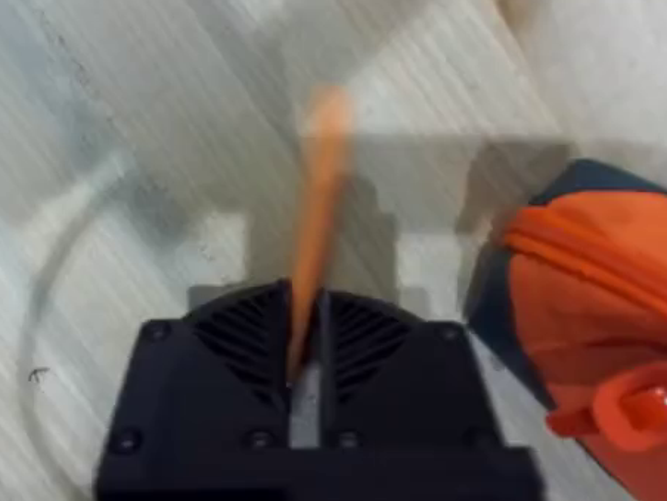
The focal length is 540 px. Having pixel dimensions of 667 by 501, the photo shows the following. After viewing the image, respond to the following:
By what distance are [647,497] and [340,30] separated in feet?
0.627

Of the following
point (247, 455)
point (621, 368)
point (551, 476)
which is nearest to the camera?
point (247, 455)

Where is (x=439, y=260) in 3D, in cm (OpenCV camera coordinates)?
(4.1, 0.4, 21.3)

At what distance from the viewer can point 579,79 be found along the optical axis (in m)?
0.207

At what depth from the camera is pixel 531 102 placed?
20.7 cm

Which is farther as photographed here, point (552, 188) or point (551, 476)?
point (551, 476)

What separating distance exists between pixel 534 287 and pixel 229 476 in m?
0.112

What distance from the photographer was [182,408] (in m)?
0.123

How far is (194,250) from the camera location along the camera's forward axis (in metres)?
0.206

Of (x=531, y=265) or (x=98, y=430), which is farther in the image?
(x=98, y=430)

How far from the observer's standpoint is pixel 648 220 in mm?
167

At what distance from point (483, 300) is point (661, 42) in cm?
11.6

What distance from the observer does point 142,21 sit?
0.192 meters

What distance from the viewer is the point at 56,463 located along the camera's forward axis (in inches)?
8.44

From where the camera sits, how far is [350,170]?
206 mm

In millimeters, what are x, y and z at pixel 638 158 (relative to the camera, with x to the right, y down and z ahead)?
(116, -35, 213)

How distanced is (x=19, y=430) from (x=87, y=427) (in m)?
0.028
